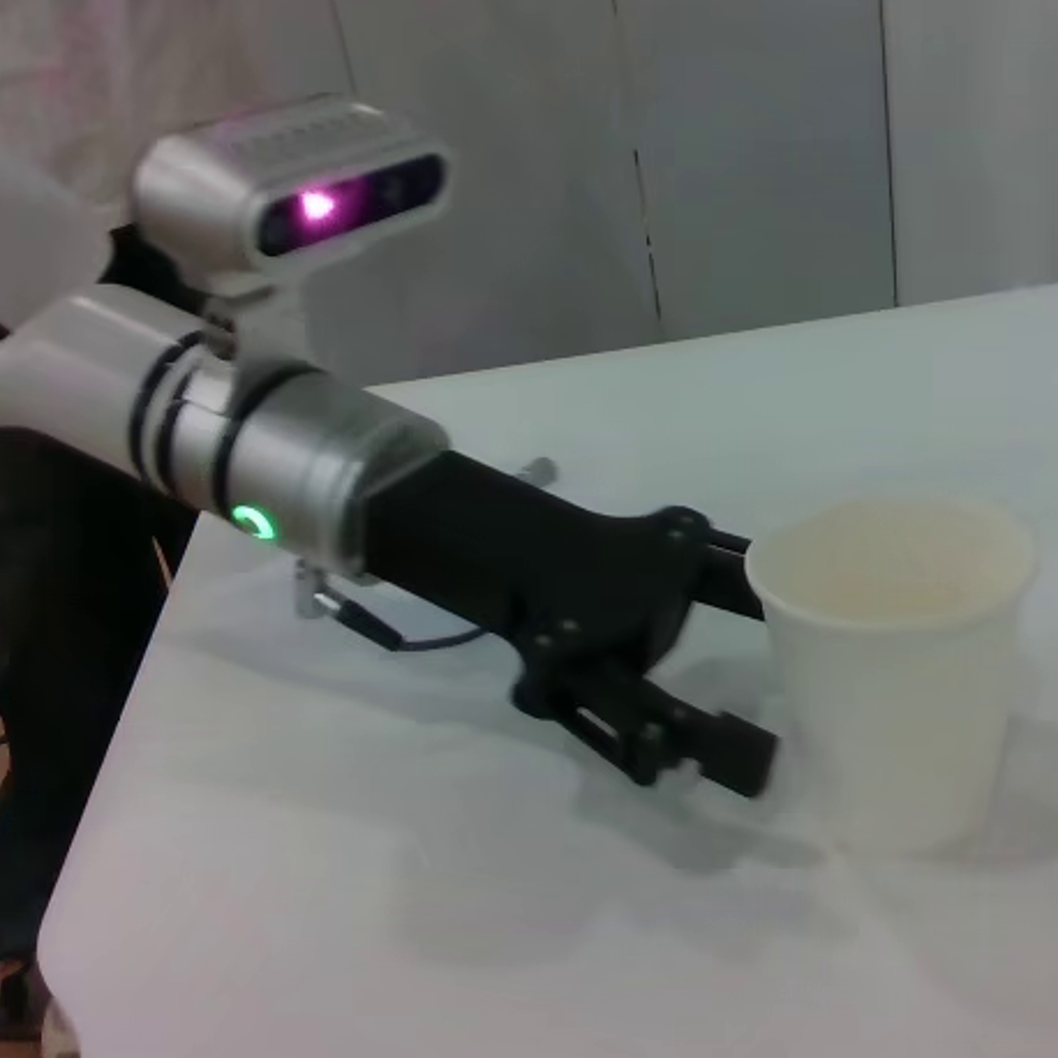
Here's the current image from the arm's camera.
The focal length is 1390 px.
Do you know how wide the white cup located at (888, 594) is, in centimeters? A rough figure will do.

About 6 cm

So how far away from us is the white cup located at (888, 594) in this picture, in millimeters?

About 391 mm

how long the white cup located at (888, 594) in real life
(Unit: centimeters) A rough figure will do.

About 10 cm

